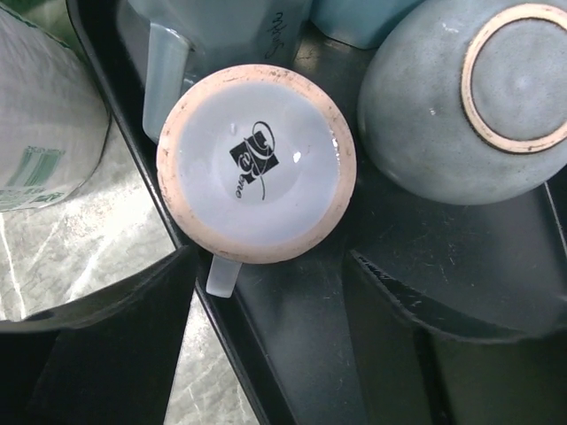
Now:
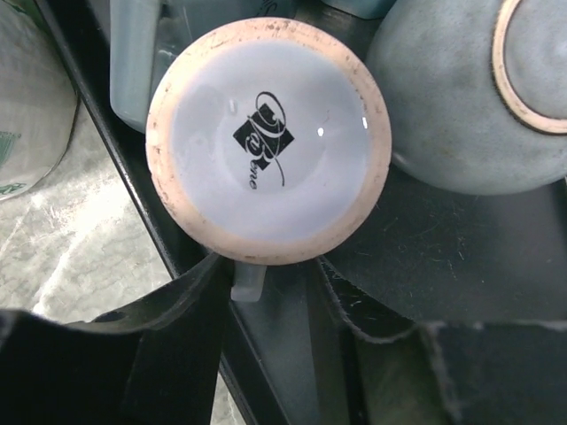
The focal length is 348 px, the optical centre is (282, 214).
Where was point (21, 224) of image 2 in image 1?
[57, 229]
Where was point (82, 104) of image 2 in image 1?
[114, 124]
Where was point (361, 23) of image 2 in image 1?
[359, 52]
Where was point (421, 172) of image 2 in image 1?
[408, 184]
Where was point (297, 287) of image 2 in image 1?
[301, 288]
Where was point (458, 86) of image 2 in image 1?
[435, 113]
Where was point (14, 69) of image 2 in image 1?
[64, 97]
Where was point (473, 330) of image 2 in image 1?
on the gripper
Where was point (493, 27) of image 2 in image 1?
[461, 65]
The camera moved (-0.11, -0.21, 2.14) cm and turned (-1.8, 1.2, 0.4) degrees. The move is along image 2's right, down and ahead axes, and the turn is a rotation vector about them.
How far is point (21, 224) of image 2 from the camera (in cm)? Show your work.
Same point in image 1: (57, 229)
Lens distortion: small
With the camera's turn undone = (57, 229) rotated by (1.8, -1.2, -0.4) degrees = (47, 220)
Shift in x = 47 − 21 = 26 px
Pixels from centre = 47 − 282 = -235 px
Depth = (focal length × move right − pixels from centre × move ahead) ÷ shift = (348 × (-0.11) − (-235) × 2.14) ÷ 26 = (-38.28 − (-502.9)) ÷ 26 = 464.62 ÷ 26 = 17.9 cm
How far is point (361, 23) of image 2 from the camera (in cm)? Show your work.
Same point in image 1: (359, 52)
Lens distortion: small
With the camera's turn undone = (359, 52) rotated by (1.8, -1.2, -0.4) degrees = (351, 39)
Shift in y = 39 − 23 = 16 px
Pixels from centre = 39 − 214 = -175 px
Depth = (focal length × move down − pixels from centre × move ahead) ÷ shift = (348 × (-0.21) − (-175) × 2.14) ÷ 16 = (-73.08 − (-374.5)) ÷ 16 = 301.42 ÷ 16 = 18.8 cm
